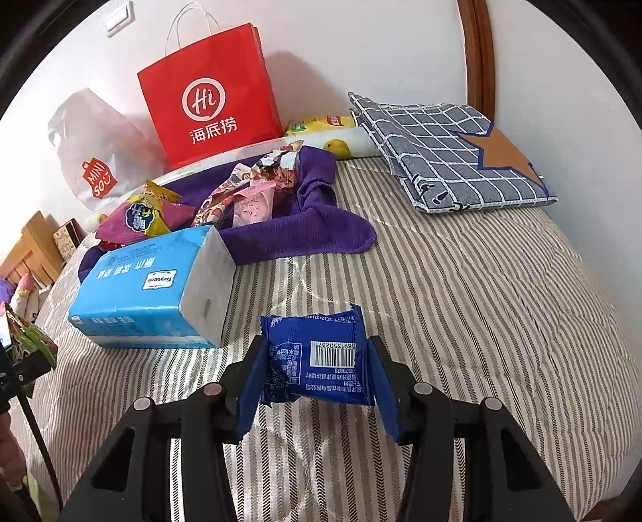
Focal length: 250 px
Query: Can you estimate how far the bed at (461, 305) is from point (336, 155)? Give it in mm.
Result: Straight line: 297mm.
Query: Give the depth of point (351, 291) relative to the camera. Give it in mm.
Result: The camera is 186mm from point (351, 291).
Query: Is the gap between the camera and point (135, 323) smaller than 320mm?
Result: yes
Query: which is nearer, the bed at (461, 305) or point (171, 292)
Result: Point (171, 292) is in front.
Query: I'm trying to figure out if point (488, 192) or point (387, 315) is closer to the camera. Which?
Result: Point (387, 315) is in front.
